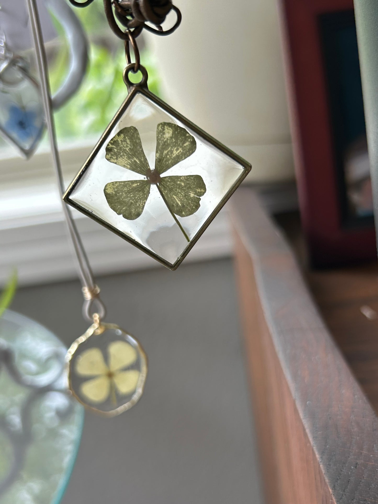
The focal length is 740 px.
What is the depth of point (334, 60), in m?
0.226
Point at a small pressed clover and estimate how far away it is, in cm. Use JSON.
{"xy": [165, 159], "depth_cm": 14.6}
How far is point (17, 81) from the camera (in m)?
0.192
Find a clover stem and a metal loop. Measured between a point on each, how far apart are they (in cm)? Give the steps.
Clover stem: at (173, 214), depth ≈ 15.0 cm
Metal loop: at (135, 51), depth ≈ 14.2 cm
Difference in the image plane ≈ 3.2 cm
Depth difference = 15.0 − 14.2 = 0.8 cm
Distance = √(difference in the image plane² + depth difference²) = √(3.2² + 0.8²) = 3.3 cm
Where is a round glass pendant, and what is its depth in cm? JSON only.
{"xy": [107, 369], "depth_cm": 19.8}
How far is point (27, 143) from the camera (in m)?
0.203
